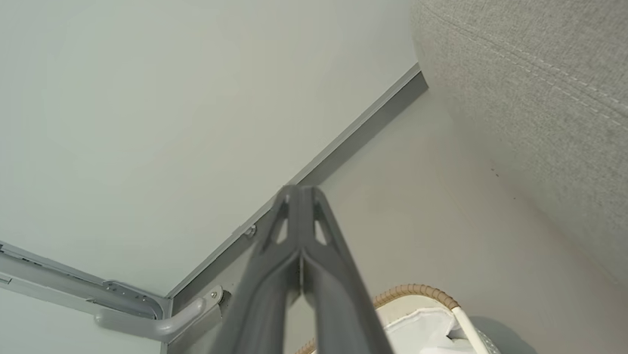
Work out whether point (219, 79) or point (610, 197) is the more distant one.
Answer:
point (219, 79)
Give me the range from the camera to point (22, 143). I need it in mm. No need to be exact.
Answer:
662
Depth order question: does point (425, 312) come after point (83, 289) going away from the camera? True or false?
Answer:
false
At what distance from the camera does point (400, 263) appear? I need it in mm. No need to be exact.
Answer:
595
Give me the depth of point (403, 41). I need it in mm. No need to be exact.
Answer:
704
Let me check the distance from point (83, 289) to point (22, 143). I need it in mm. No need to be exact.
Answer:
374
